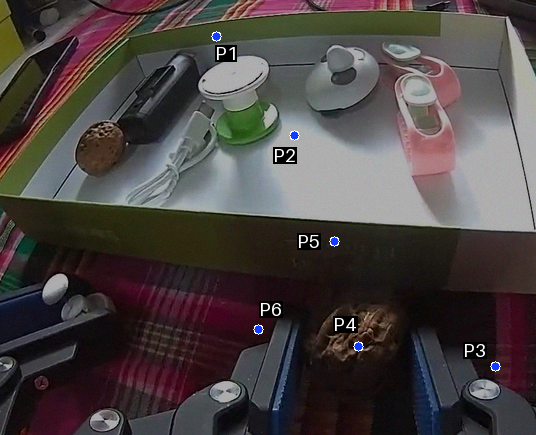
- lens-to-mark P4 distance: 0.095 m.
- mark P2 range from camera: 0.191 m.
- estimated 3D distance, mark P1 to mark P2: 0.095 m.
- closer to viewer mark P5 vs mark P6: Mark P5.
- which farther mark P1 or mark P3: Mark P1.
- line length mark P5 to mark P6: 0.044 m.
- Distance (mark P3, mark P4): 0.050 m.
